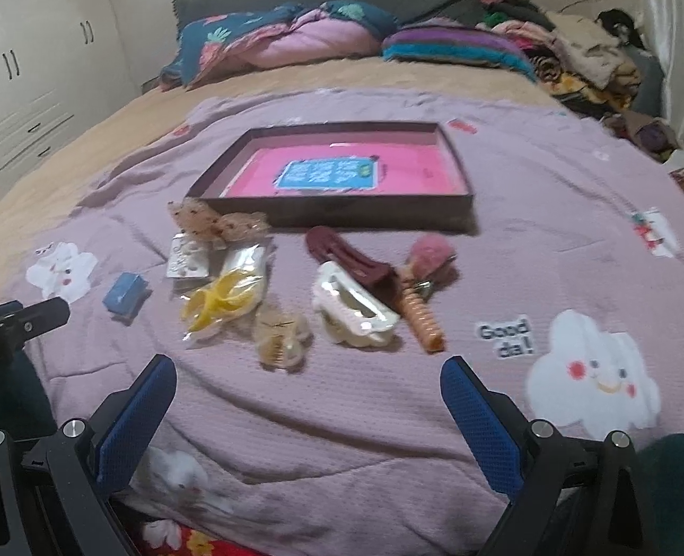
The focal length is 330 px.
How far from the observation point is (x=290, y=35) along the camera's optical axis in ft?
3.638

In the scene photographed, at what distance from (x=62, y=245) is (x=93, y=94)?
2501mm

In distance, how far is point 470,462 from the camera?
0.578ft

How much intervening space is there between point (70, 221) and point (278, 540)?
0.552 m

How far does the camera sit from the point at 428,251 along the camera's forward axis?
0.257 m

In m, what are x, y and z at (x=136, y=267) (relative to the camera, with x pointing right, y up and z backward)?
(-0.227, 0.010, -0.309)

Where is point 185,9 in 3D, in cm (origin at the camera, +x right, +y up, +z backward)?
(-107.8, 195.9, -155.0)

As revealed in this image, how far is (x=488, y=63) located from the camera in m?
0.974

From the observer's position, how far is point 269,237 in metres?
0.321

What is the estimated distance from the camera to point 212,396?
0.210 metres

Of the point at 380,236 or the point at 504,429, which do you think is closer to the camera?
the point at 504,429

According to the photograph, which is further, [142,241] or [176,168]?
[176,168]

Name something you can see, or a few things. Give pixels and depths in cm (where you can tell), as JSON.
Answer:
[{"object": "dark red hair clip", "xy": [349, 258], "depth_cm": 28.3}, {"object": "box", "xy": [409, 170], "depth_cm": 40.5}, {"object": "orange spiral clip", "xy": [421, 316], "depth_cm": 23.6}, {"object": "purple blanket", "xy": [551, 218], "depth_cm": 31.1}, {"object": "yellow hoops", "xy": [225, 300]}]

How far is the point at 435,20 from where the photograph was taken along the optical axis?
1.178 meters

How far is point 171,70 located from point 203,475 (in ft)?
5.837

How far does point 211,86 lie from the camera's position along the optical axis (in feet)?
3.623

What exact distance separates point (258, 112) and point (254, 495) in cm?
67.8

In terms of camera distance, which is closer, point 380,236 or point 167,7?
point 380,236
